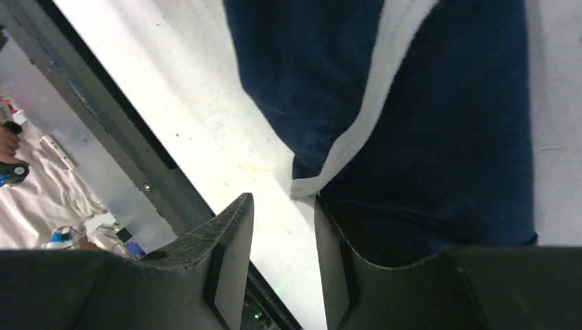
camera-to-spot at 469,53 distance (centimetres)	7.2
measured distance the spot at 445,24 to the spot at 212,78 (centimetres)	11.1
estimated depth of the spot at 451,271 (centimetres)	3.2
depth of the spot at 133,85 (centimetres)	21.2
viewer distance to the spot at 445,24 (centimetres)	7.1
range to the spot at 212,78 (centimetres)	15.1
